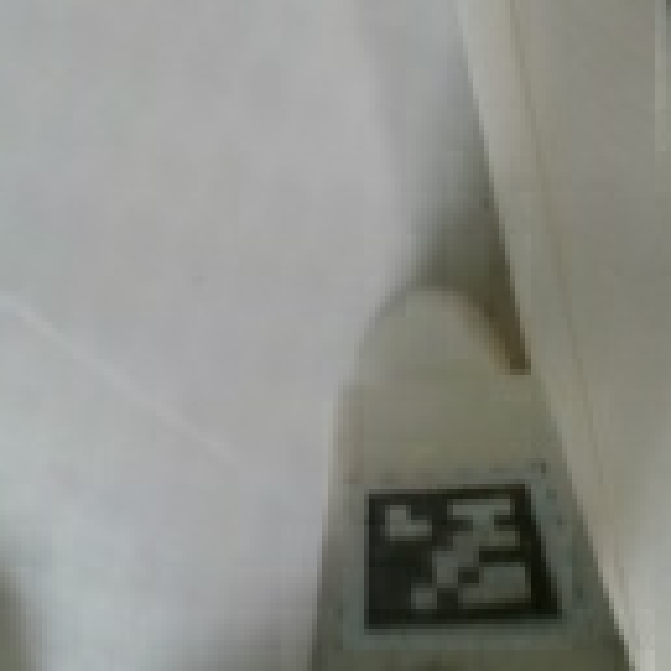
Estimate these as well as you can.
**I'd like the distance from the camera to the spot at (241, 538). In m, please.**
About 0.158 m.

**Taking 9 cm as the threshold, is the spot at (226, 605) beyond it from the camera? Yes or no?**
yes

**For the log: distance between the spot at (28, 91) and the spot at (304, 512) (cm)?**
Best guess: 6.3 cm.

